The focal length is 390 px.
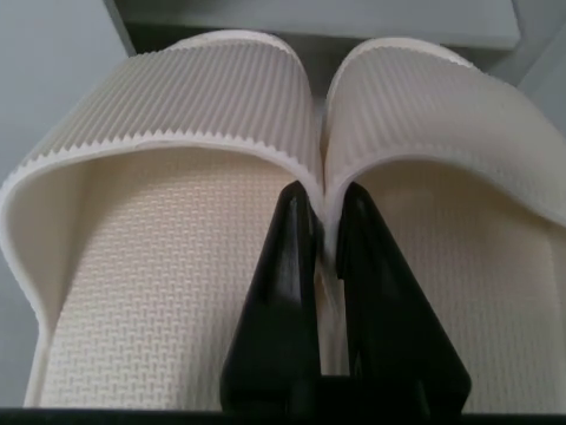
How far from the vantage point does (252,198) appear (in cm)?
15.6

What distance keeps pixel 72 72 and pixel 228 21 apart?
0.369ft

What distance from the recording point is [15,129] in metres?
0.313

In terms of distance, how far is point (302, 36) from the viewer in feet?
0.903

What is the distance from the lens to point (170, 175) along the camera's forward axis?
16.2cm

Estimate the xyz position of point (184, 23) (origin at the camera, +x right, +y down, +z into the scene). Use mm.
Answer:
(-74, -141, 285)

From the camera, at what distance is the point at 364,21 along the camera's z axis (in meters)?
0.274

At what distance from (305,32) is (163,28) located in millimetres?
109

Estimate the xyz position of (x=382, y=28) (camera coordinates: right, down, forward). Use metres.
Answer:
(0.072, -0.133, 0.273)

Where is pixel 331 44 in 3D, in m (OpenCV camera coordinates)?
(0.036, -0.125, 0.281)

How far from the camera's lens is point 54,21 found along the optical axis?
0.219 metres

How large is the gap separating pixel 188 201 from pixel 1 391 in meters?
0.559

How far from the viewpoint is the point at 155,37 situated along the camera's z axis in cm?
30.0

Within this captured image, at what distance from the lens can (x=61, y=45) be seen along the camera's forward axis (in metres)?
0.234

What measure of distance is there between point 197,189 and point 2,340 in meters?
0.572

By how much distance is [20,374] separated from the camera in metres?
0.540

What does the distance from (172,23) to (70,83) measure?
0.280 ft
